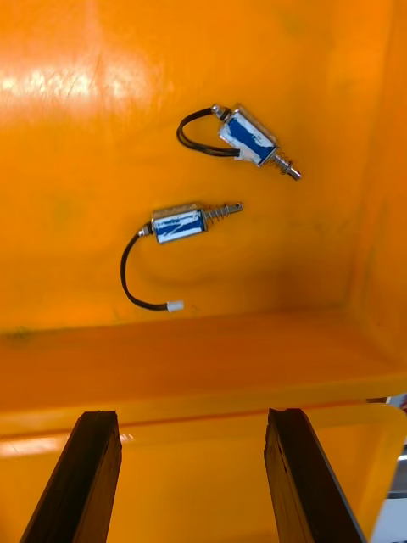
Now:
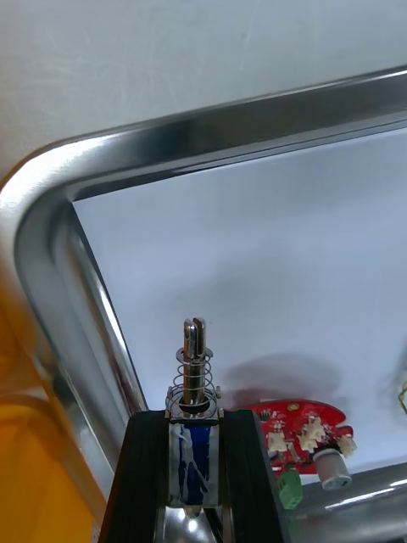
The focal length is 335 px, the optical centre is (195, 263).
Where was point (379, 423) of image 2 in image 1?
out of view
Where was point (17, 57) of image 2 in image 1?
out of view
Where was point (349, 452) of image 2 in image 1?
out of view
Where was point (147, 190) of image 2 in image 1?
out of view
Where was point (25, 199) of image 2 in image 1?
out of view
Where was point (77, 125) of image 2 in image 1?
out of view
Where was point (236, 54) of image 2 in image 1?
out of view
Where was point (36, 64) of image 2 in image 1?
out of view
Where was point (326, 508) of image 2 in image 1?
out of view
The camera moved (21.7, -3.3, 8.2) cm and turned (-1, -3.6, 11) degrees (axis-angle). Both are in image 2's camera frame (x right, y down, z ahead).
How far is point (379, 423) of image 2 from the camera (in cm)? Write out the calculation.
Match in image 1: out of view, so can't triangulate
Depth ≈ 19.8 cm
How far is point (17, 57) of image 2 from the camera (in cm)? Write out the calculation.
Match in image 1: out of view, so can't triangulate
Depth ≈ 11.0 cm
